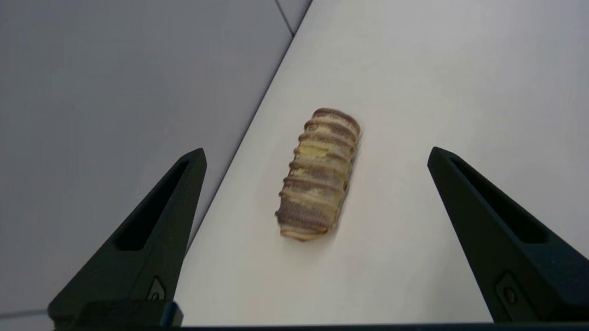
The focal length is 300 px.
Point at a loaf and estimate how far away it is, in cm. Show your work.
Location: (320, 174)
Opposite edges: (298, 239), (339, 110)
Size in the image = sqrt((339 - 298)^2 + (239 - 110)^2) = 135 px
Physical size: about 14.6 cm
Distance = focal length * physical size / size in the image = 300 * 14.6 / 135 = 32.4 cm
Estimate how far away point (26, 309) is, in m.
0.26
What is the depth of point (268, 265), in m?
0.34
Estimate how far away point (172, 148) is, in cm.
33.5
